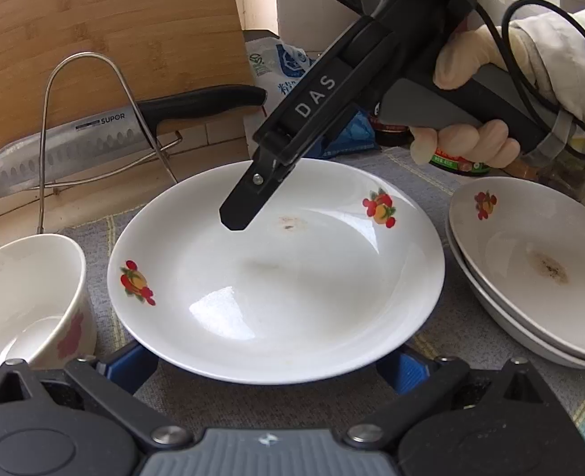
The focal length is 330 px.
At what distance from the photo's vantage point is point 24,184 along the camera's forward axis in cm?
23.2

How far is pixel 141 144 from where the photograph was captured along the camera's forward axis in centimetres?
28.0

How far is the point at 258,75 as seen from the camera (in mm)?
331

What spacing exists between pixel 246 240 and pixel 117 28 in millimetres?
250

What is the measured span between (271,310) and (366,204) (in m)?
0.097

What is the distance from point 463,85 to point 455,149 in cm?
3.7

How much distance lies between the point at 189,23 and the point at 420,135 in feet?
0.848

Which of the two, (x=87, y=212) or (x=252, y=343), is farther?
(x=87, y=212)

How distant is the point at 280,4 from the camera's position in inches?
13.69

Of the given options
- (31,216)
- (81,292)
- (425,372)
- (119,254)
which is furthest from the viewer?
(31,216)

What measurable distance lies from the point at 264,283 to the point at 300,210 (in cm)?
6.9

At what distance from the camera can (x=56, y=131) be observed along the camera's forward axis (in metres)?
0.231

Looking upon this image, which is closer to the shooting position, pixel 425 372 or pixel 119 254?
pixel 425 372

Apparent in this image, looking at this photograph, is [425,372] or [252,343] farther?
[252,343]

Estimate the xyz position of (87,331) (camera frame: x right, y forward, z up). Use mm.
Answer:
(-98, 134, -44)

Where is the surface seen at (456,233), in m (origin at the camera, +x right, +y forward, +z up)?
(0.094, 0.175, 0.003)

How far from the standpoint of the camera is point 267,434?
0.057 metres

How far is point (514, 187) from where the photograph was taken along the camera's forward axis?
0.232 m

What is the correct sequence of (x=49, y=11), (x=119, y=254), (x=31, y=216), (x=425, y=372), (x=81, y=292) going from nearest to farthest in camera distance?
(x=425, y=372), (x=81, y=292), (x=119, y=254), (x=49, y=11), (x=31, y=216)

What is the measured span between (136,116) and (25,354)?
0.218m

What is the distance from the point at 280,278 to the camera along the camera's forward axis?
0.183m

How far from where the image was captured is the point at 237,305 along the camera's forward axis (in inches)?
6.49

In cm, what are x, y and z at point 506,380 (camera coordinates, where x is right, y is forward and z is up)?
(6.1, 7.3, -3.8)
